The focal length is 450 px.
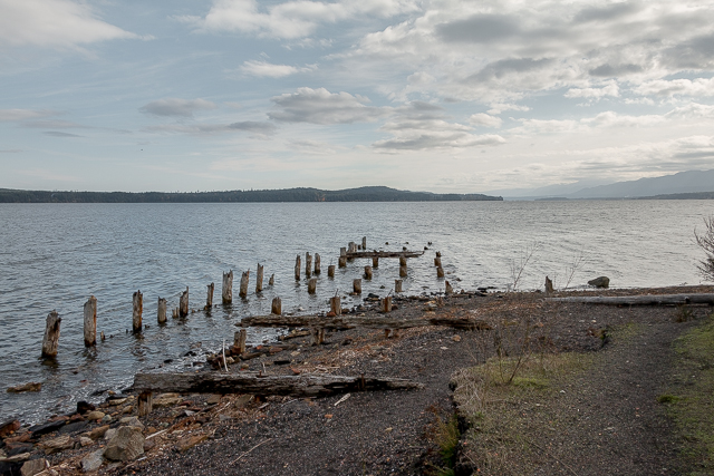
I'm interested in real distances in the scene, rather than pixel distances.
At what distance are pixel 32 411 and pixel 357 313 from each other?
11.6m

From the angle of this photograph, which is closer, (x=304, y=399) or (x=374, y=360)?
(x=304, y=399)

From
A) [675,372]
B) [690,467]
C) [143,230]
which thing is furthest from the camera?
[143,230]

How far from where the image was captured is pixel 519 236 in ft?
185

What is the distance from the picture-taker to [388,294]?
2452 centimetres

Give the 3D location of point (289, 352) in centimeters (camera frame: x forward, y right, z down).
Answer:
(1409, -210, 358)

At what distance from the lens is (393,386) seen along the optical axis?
27.9 feet

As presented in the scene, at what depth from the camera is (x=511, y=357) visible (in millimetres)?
9078

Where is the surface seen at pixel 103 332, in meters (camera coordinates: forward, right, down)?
(16.95, -9.51, 3.55)

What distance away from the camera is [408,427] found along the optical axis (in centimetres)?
669

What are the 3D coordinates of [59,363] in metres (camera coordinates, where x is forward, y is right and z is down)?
(14.33, -9.42, 3.99)

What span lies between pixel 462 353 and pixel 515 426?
5.31 metres

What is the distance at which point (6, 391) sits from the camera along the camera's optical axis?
12.1 metres

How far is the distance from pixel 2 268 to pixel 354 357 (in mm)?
32571

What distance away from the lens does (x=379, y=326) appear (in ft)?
42.0

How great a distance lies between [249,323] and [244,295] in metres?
10.9

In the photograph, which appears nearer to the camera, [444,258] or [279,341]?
[279,341]

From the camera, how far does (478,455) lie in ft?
16.4

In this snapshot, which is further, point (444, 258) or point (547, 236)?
point (547, 236)

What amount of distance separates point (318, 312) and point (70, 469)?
13.7 meters

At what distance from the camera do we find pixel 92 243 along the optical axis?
166ft

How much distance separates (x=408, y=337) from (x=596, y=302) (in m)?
7.35

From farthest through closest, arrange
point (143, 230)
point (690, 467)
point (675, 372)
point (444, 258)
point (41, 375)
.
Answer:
point (143, 230) → point (444, 258) → point (41, 375) → point (675, 372) → point (690, 467)
